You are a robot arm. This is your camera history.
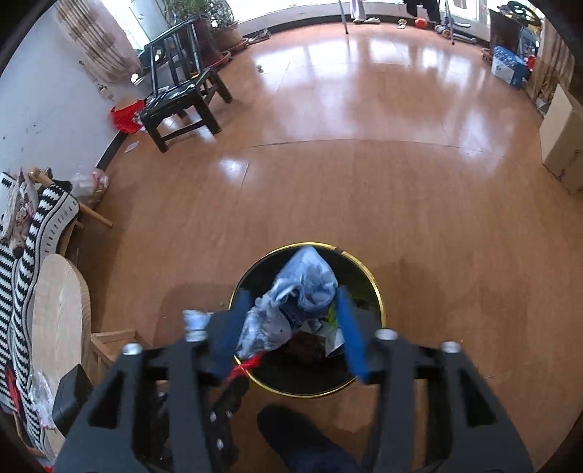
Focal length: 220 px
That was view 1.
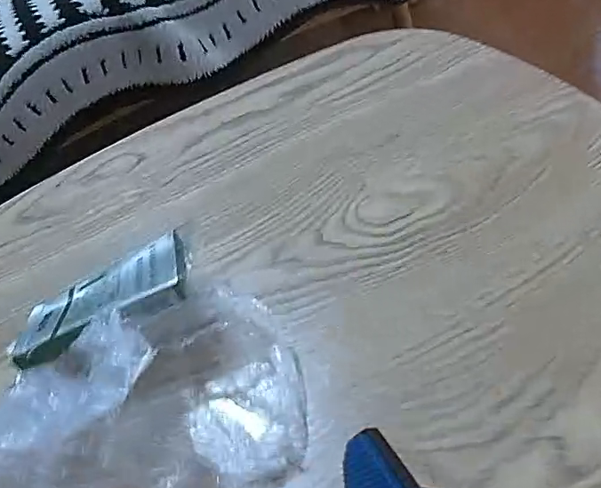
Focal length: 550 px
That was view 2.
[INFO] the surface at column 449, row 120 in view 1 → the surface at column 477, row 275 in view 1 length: 0.706 meters.
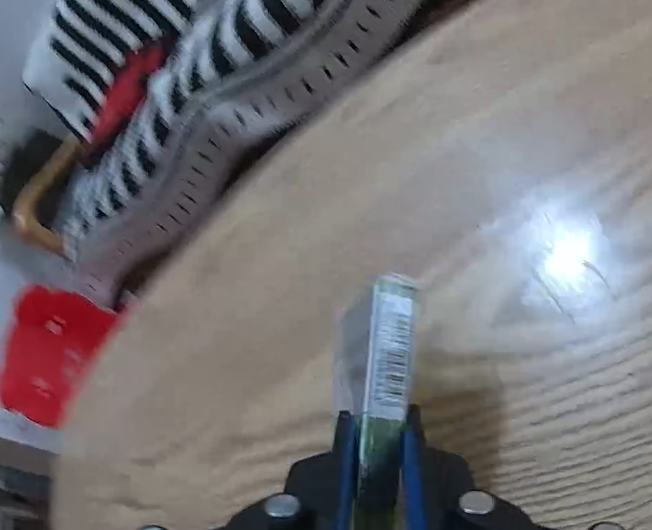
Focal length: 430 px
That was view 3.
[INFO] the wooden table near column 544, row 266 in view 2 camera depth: 0.281 meters.
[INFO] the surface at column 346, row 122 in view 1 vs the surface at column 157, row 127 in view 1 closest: The surface at column 346, row 122 in view 1.
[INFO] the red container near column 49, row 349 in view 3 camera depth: 0.893 meters.
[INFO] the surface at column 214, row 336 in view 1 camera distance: 0.082 meters.
